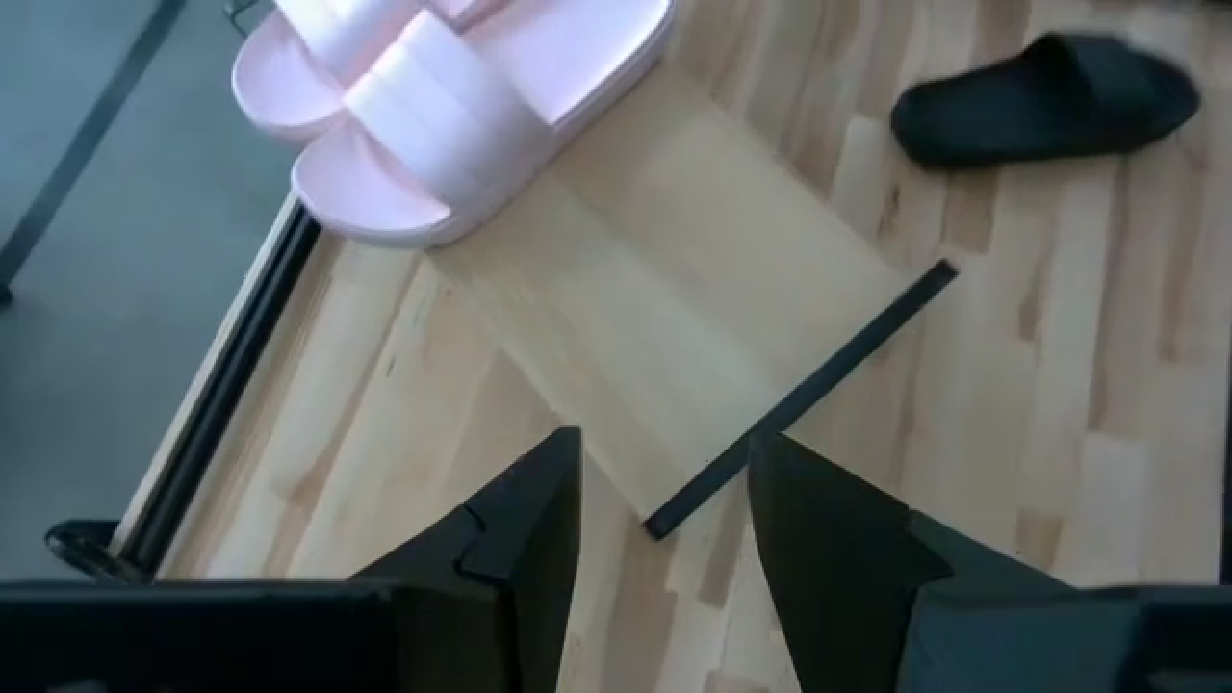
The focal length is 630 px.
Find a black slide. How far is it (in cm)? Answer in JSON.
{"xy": [1084, 97], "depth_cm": 47.9}
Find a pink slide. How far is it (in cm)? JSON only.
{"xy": [472, 102], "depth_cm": 32.1}
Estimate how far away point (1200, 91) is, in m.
0.50
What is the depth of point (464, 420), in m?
0.48
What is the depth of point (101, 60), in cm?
168.6
